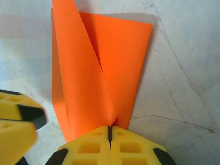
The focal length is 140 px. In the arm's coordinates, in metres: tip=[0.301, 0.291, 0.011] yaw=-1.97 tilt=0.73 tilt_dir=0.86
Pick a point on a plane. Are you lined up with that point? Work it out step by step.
Plane: pixel (127, 58)
Where the gripper would land if it went straight down: (112, 132)
Offset right in the image: about 0.013 m
Offset up in the image: about 0.052 m
Image right, in the arm's axes = (cos(yaw), sin(yaw)) = (cos(-1.97), sin(-1.97)) = (-0.389, -0.921)
Image up, in the arm's axes = (-sin(yaw), cos(yaw)) = (0.921, -0.389)
Move = offset right * image right + offset up * image up = 0.013 * (-0.389, -0.921) + 0.052 * (0.921, -0.389) = (0.043, -0.032) m
New position = tip + move = (0.301, 0.291) + (0.043, -0.032) = (0.344, 0.259) m
Length of the move = sqrt(0.043^2 + (-0.032)^2) = 0.054 m
Lined up (within 0.02 m)? 0.054 >= 0.02, so no
